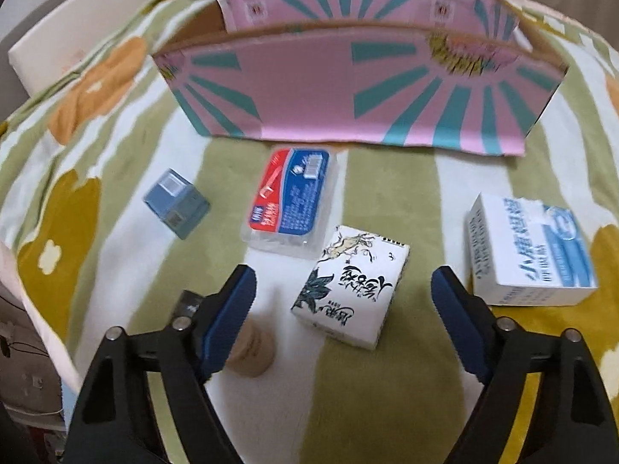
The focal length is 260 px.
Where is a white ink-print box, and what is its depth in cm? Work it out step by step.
Pixel: (352, 295)
Edge pixels: (311, 270), (392, 299)
Size in the image = √((392 − 311)² + (299 − 270)²) = 86 px
Actual size ≈ 4.7 cm
Depth = focal length × actual size / size in the image = 260 × 4.7 / 86 = 14.2 cm
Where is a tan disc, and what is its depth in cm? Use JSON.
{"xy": [252, 351], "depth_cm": 11.3}
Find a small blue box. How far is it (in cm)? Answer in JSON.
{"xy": [176, 203], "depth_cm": 16.4}
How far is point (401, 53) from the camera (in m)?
0.139
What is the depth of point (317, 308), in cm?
12.8
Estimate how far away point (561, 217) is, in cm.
13.2
